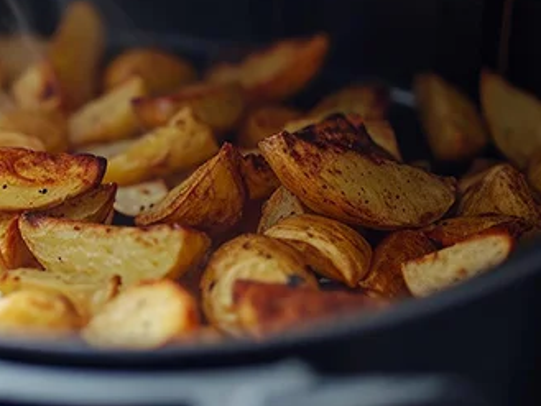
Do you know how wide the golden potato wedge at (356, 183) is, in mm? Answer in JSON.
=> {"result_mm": 26}
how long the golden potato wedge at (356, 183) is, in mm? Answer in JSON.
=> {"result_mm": 55}
